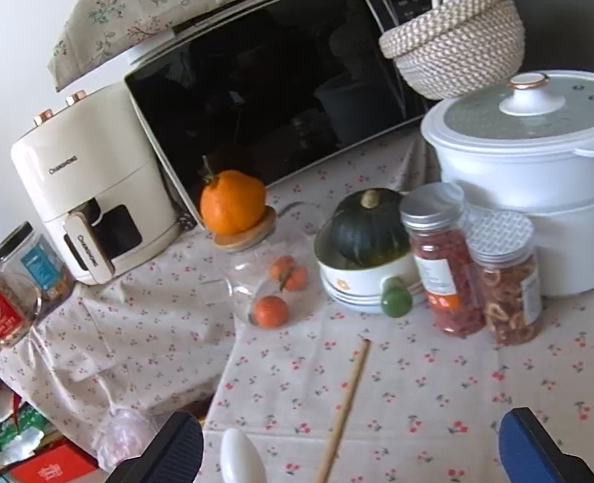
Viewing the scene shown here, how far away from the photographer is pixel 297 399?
414mm

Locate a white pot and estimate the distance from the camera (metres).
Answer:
[539, 185], 0.298 metres

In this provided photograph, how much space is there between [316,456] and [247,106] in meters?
0.436

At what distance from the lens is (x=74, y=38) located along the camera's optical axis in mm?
417

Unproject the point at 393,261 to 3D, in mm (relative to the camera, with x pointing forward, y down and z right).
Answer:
(416, 19, 97)

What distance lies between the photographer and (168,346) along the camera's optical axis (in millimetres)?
690

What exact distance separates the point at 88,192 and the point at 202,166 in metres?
0.195

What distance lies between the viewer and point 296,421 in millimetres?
390

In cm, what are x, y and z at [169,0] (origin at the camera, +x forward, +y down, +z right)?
(44.2, -29.9, -16.4)

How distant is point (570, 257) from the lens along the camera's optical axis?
0.324m

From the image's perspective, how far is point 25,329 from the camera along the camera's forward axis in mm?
646

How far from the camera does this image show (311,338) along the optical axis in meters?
0.482

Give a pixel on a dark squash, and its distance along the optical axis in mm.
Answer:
(369, 253), 447 mm

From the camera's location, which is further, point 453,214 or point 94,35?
point 94,35

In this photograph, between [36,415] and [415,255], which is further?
[36,415]

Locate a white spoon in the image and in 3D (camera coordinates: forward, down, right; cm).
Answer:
[242, 466], at (23.2, 13.7, -3.7)

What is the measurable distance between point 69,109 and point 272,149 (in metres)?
0.324

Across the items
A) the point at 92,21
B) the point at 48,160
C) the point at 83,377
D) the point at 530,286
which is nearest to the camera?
the point at 530,286

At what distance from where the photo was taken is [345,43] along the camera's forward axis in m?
0.539

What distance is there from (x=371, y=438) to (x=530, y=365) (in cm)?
16.0
